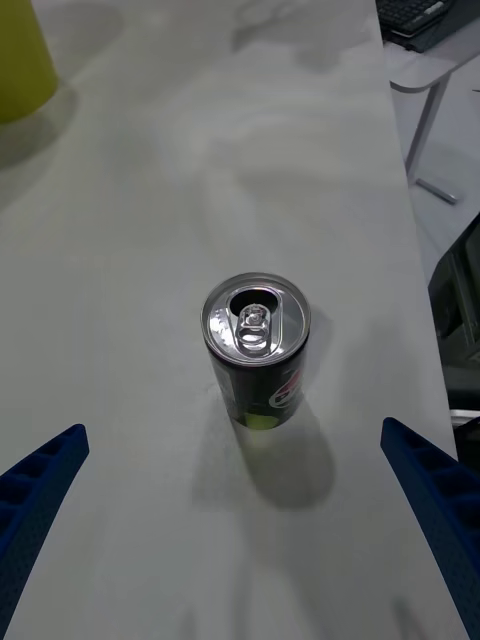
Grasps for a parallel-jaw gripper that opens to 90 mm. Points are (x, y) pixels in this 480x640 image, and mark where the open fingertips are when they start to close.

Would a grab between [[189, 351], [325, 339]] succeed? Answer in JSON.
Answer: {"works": true}

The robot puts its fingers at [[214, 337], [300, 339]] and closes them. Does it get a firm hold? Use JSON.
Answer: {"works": false, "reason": "too_narrow"}

